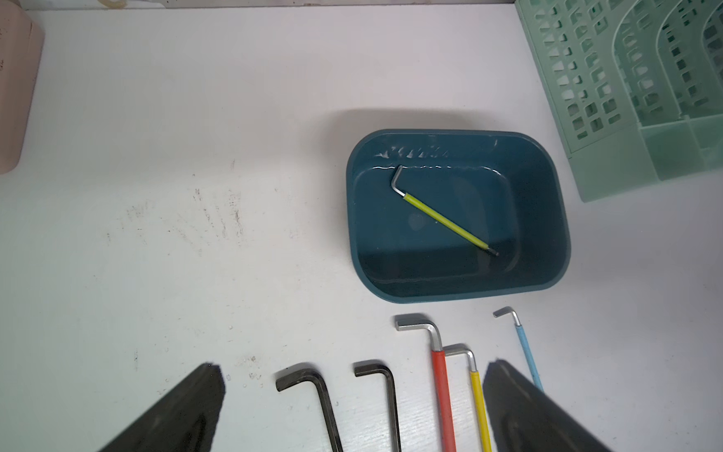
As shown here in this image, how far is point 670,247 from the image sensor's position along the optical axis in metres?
0.422

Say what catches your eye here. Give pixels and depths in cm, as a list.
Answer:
- green-yellow hex key [446, 221]: 34.4 cm

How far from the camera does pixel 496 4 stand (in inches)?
17.29

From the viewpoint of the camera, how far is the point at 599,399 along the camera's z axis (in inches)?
14.08

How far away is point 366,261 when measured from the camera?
32.3 centimetres

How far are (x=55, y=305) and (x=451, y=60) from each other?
0.536 meters

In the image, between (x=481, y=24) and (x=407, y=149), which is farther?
(x=481, y=24)

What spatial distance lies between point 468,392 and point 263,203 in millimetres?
311

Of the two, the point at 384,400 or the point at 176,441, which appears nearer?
the point at 176,441

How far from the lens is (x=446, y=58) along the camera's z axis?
1.310ft

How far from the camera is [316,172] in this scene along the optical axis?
332mm

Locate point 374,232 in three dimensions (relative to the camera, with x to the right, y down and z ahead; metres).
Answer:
(0.015, 0.007, 0.330)

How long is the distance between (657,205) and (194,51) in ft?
2.238

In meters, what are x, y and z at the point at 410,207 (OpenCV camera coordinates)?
(0.060, -0.022, 0.344)

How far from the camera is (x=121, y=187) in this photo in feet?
0.945

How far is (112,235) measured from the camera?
27.9 cm

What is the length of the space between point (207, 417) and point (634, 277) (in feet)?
1.745

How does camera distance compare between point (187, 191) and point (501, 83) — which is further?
point (501, 83)
